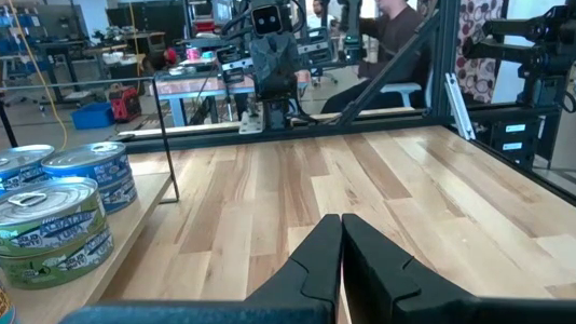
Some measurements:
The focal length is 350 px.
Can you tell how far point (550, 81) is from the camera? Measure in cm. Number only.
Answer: 74.4
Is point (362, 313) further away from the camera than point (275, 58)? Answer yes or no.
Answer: no
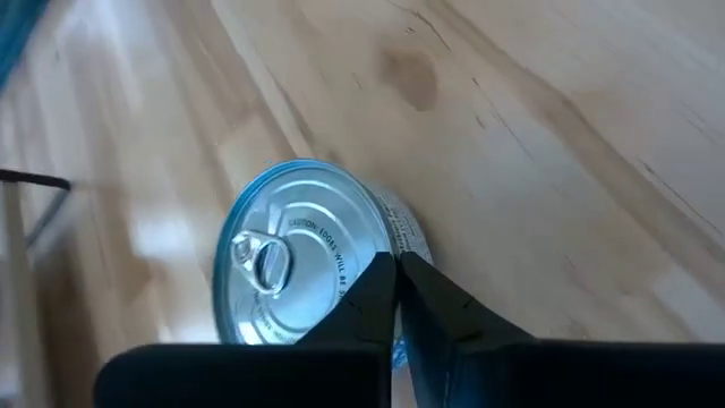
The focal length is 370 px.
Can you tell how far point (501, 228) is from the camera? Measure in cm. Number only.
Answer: 12.7
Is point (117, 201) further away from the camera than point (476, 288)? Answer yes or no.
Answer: yes
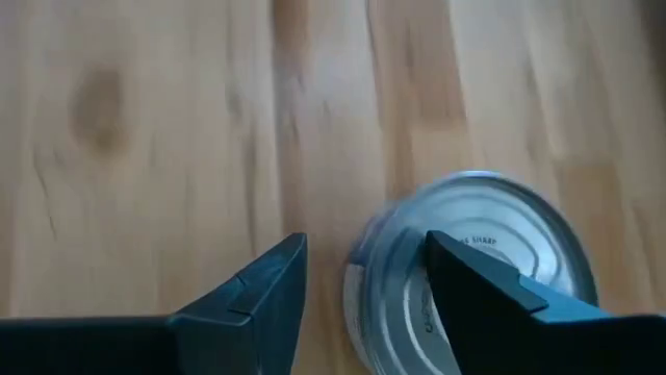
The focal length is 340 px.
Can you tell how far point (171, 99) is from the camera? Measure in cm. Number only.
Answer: 13.2
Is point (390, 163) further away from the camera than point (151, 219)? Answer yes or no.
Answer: yes
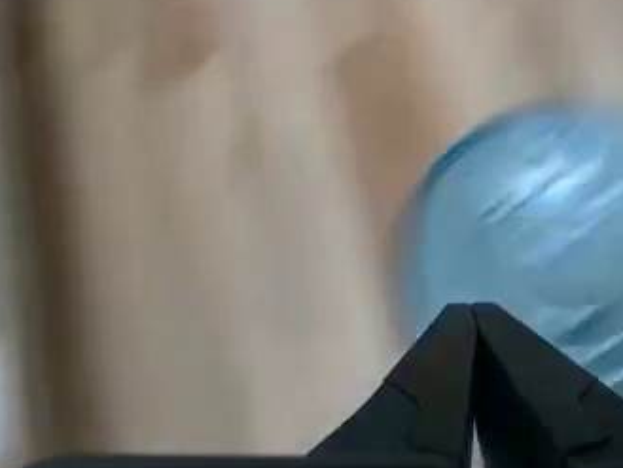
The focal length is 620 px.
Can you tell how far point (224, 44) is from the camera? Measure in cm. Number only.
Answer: 25.5
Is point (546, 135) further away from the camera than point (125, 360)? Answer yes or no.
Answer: no
